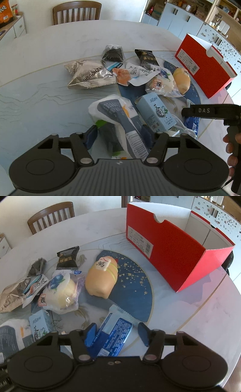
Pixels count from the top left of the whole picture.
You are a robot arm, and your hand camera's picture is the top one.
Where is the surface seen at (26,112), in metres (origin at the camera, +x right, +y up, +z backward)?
(-0.172, -0.022, -0.157)

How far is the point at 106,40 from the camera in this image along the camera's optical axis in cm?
32.9

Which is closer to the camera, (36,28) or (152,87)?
(152,87)

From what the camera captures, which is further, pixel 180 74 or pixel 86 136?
pixel 180 74

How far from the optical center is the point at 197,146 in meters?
0.07

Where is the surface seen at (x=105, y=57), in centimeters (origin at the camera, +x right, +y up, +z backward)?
(-3.4, 10.4, -26.1)

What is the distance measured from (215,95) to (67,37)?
0.58 m

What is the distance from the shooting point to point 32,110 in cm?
16.3

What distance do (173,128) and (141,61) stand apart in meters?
0.18

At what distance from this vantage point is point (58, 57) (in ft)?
0.82

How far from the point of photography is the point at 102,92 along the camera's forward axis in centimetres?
21.6

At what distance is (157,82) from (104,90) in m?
0.10

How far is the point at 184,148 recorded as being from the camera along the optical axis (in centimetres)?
6.5

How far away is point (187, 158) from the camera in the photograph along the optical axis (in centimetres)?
5.4

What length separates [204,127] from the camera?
221 millimetres

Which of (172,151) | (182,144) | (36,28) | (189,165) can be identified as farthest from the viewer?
(36,28)

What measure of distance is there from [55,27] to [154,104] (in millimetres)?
490
